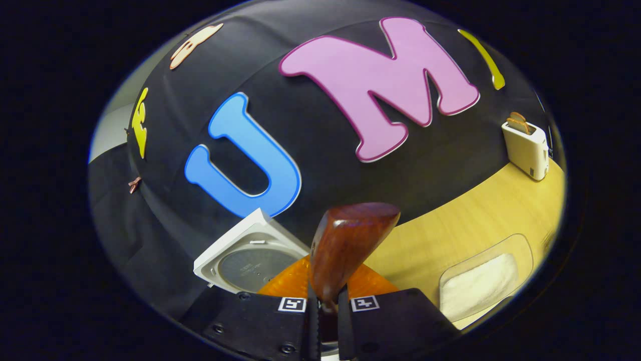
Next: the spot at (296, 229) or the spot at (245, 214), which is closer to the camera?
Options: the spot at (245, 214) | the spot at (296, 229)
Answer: the spot at (245, 214)
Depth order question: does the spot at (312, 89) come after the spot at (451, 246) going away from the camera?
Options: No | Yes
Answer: No
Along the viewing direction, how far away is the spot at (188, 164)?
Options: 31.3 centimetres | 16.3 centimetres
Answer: 31.3 centimetres
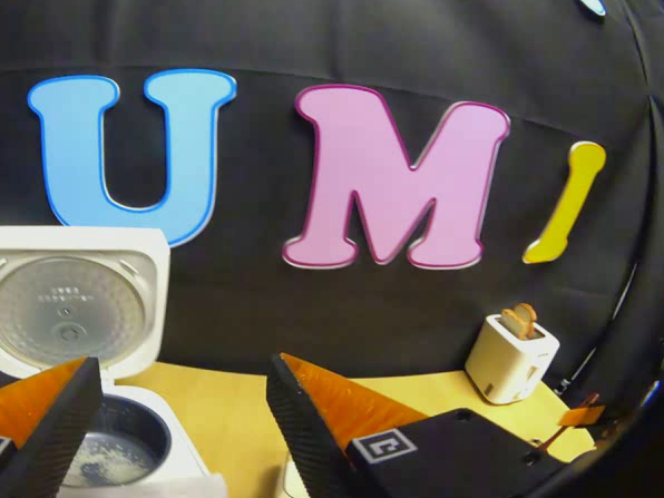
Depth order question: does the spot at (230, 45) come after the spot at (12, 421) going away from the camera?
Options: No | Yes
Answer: Yes
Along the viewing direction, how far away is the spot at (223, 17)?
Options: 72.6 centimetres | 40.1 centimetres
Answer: 40.1 centimetres
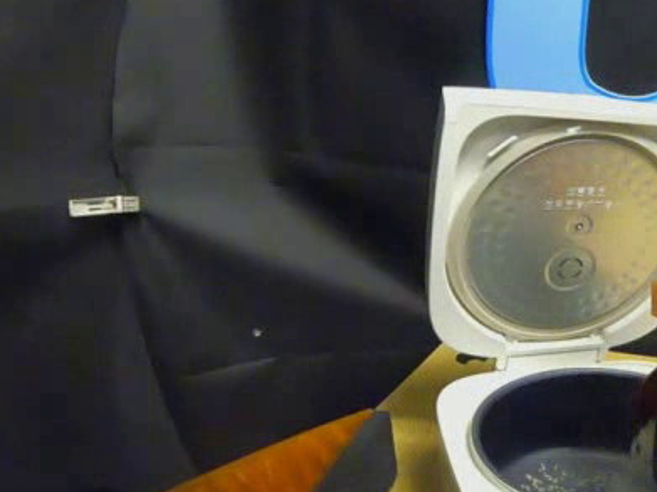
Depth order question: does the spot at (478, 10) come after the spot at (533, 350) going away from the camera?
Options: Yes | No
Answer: Yes
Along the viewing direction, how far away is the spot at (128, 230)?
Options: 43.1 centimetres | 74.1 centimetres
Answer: 74.1 centimetres
